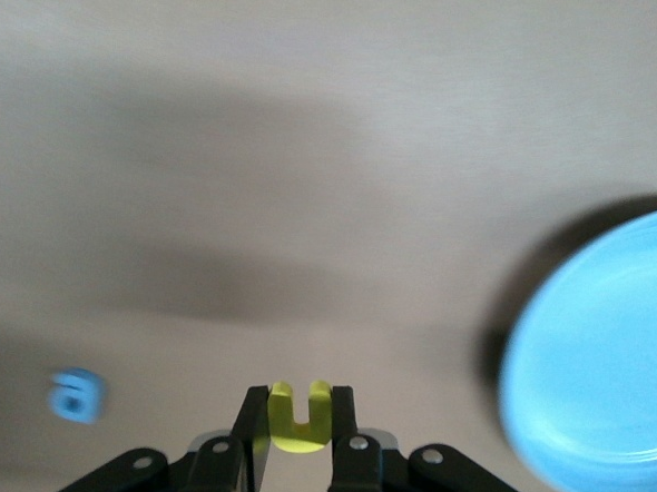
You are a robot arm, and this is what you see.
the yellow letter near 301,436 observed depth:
5.9in
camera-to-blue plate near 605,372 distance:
10.4in
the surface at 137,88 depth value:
8.6in
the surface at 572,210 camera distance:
9.5in
